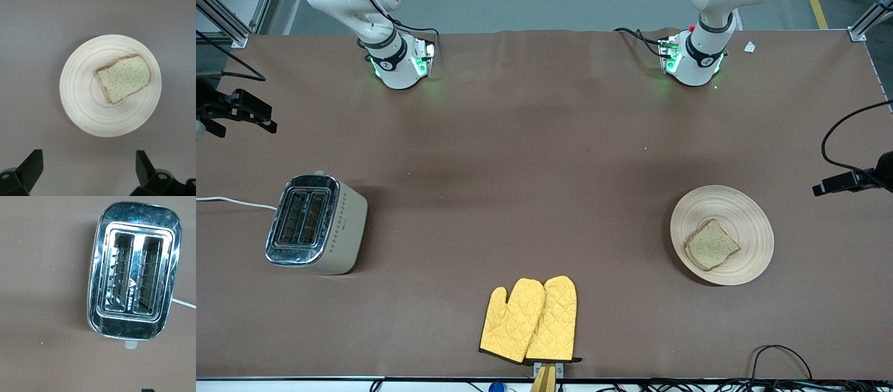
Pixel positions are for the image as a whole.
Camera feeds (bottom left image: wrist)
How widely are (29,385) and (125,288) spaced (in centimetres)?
39.7

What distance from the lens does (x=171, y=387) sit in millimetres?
658

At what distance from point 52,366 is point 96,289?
0.31 m

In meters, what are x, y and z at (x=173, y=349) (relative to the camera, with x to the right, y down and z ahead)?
(0.200, 0.147, 0.645)

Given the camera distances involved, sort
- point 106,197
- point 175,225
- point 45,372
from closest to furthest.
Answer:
1. point 175,225
2. point 106,197
3. point 45,372

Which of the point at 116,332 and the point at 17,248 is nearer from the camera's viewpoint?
the point at 116,332

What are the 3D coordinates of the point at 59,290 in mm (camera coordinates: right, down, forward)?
(-99, -8, 610)

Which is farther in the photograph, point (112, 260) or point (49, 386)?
point (49, 386)

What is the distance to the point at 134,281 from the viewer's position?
1.434ft

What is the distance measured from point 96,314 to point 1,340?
0.32 metres

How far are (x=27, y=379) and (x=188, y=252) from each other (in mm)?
534

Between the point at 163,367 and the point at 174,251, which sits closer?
the point at 174,251

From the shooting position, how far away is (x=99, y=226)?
42.6 cm

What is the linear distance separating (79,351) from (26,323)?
0.513 ft

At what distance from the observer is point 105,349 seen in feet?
2.09

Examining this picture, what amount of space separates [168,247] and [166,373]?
375 mm

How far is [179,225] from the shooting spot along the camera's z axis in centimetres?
43.3

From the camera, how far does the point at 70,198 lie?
58.6cm

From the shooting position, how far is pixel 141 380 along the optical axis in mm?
652

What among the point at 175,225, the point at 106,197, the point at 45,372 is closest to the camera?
the point at 175,225

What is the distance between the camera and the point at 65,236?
0.60 metres

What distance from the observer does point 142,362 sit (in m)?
0.65

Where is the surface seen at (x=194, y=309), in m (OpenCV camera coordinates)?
(0.251, 0.042, 0.635)
